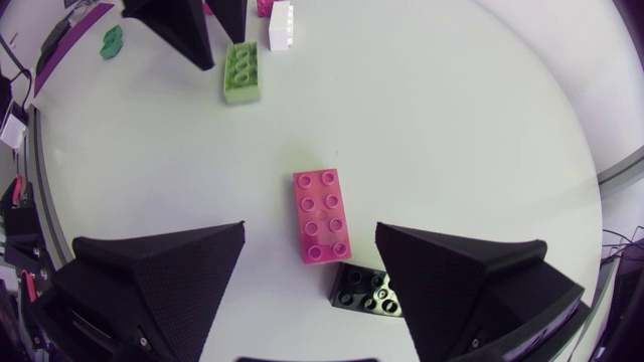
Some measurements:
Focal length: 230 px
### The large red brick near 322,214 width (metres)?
0.031 metres.

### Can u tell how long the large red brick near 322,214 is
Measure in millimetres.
62 millimetres.

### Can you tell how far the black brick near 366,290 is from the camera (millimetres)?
131 millimetres.

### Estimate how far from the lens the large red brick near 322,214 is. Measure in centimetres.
14.9 centimetres.

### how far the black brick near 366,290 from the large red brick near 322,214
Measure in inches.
2.3 inches.

